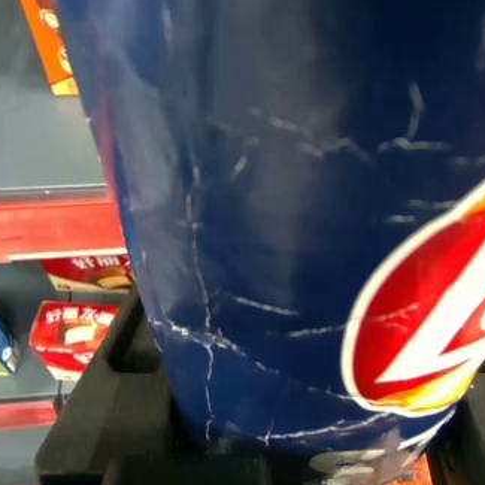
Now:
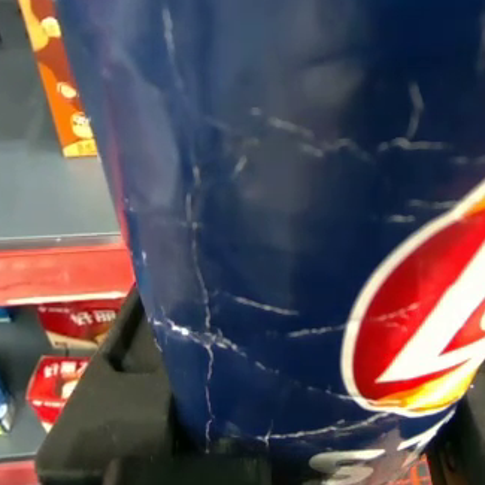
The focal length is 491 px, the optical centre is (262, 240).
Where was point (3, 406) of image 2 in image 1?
[7, 349]
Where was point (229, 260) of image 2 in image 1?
on the gripper
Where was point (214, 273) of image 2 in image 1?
on the gripper
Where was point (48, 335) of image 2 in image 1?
[50, 277]
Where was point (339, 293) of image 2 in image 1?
on the gripper
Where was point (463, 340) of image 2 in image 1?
on the gripper
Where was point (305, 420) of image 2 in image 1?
on the gripper
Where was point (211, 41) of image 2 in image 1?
on the gripper
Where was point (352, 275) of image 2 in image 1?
on the gripper
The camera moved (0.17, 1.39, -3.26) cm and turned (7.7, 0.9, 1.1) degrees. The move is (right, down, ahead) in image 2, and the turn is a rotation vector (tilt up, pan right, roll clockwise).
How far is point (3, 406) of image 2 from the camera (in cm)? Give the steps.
In image 1: (7, 349)
Lens distortion: small
Corrected for the turn = (7, 349) rotated by (-7.7, -0.9, -1.1) degrees = (-11, 427)
Disparity in y = 427 − 406 = 21 px
Pixels from centre = 427 − 240 = 187 px
Depth = (focal length × move down − pixels from centre × move ahead) / disparity = (491 × 1.39 − 187 × (-3.26)) / 21 = (682.49 − (-609.62)) / 21 = 1292.11 / 21 = 61.5 cm
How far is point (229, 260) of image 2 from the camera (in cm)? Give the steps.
In image 1: it moves with the camera, so can't triangulate
Depth ≈ 5.1 cm
